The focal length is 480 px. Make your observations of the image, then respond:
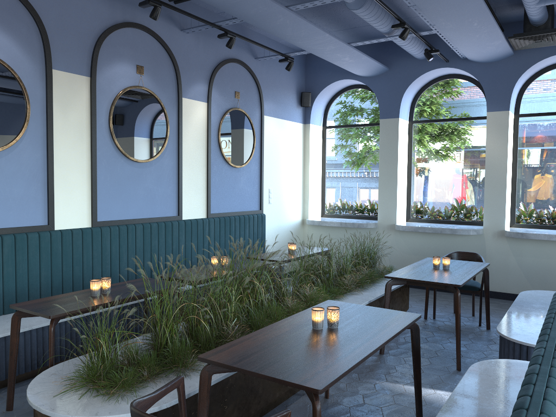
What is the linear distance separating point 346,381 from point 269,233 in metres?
3.99

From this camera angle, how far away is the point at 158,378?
2827 millimetres

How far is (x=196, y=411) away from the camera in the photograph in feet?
9.00

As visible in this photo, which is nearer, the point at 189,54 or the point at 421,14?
the point at 421,14

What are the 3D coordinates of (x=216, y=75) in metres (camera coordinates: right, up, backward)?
(-0.83, 1.81, -6.54)

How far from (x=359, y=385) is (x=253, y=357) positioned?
1.82 meters

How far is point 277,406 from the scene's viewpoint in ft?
11.5

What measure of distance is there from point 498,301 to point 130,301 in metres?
5.22

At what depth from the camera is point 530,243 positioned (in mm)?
6679

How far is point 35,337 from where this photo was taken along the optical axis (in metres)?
3.92

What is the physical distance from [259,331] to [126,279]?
2914 millimetres

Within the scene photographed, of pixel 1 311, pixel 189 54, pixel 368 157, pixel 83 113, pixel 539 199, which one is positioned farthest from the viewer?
pixel 368 157

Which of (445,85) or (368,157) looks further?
(368,157)

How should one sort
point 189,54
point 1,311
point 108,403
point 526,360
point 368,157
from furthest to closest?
point 368,157, point 189,54, point 1,311, point 526,360, point 108,403

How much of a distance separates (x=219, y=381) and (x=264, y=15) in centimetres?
379

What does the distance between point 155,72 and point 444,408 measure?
4673 millimetres

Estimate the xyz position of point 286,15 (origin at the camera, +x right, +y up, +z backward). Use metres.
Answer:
(0.09, 2.08, -5.18)

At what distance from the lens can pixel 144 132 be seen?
550 cm

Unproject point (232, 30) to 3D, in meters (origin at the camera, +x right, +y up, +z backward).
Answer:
(-0.64, 2.50, -6.78)

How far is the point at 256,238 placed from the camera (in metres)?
7.32

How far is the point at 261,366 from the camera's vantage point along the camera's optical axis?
228cm

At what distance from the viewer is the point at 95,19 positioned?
16.2 ft

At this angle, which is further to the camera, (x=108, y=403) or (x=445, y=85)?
(x=445, y=85)
